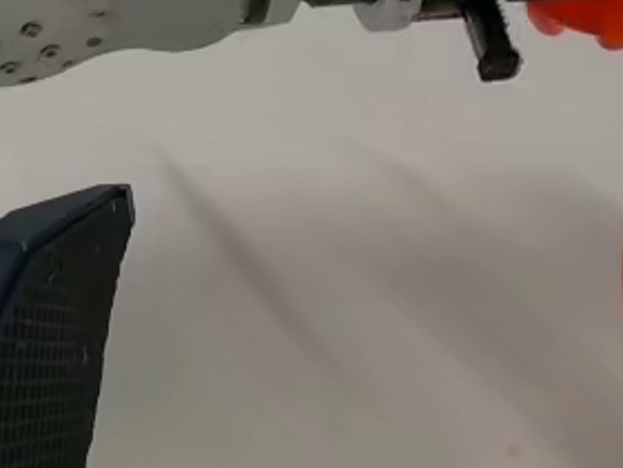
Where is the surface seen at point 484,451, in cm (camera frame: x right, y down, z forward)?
(6.0, 7.4, 31.0)

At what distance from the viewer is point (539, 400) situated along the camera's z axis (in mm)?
332

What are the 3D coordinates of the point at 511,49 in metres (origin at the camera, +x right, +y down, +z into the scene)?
(0.066, -0.061, 0.283)

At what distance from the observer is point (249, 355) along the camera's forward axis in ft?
1.091

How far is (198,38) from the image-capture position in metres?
0.246

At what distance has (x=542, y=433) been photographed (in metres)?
0.320

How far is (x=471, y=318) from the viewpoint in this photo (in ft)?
1.195

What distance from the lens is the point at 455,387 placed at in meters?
0.333

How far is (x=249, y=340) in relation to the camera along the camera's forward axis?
339 millimetres

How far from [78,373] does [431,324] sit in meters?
0.283

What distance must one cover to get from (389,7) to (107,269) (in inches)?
7.18

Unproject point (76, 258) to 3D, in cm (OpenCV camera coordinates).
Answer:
(-2.2, 0.2, 8.5)

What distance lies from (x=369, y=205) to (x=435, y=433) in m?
0.137

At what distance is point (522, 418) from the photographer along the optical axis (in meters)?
0.324

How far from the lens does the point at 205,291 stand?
14.12 inches
